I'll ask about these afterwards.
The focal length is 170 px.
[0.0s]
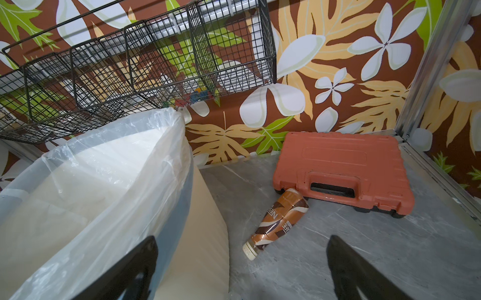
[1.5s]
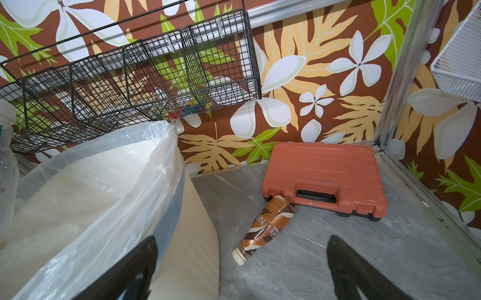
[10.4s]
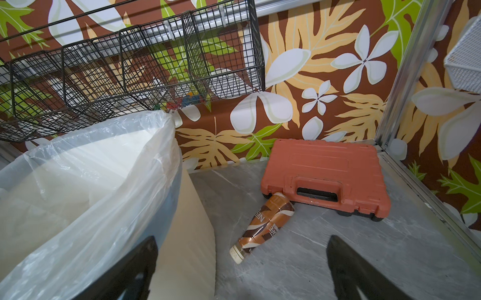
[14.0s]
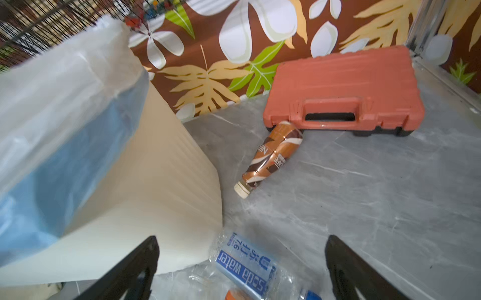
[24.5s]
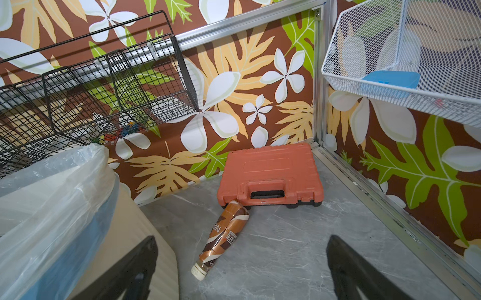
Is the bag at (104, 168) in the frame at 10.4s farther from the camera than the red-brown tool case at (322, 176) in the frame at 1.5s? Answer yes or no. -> no
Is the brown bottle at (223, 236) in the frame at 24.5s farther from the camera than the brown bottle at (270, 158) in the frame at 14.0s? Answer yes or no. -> yes
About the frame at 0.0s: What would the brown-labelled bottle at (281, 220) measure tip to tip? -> 16.4 cm
